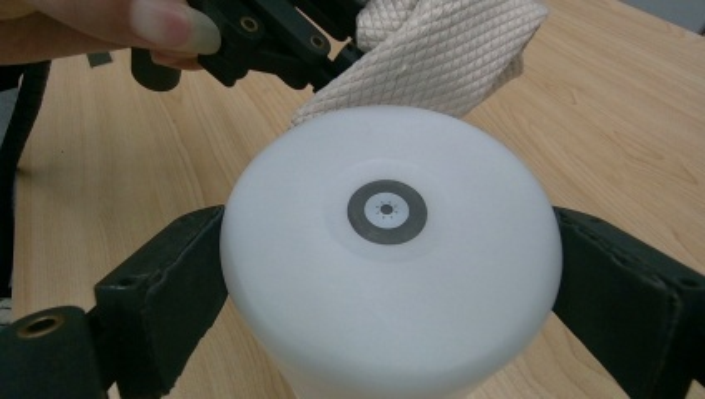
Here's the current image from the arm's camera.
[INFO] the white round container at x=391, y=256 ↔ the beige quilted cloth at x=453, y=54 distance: 3 inches.
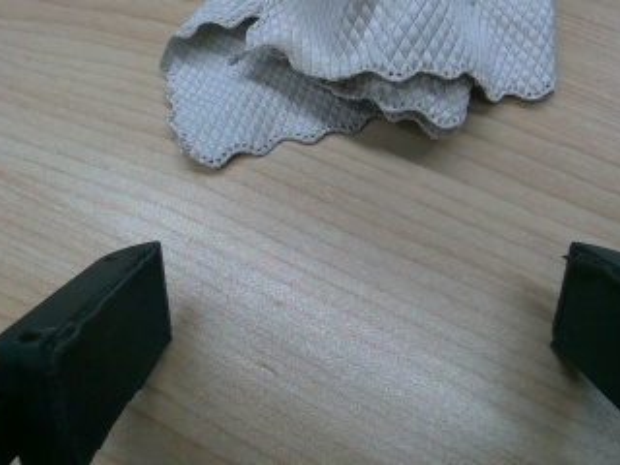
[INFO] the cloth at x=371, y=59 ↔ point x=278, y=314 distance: 3 inches.
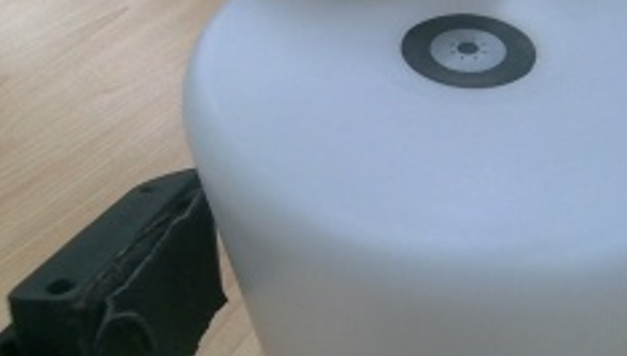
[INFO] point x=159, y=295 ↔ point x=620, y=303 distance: 2 inches.
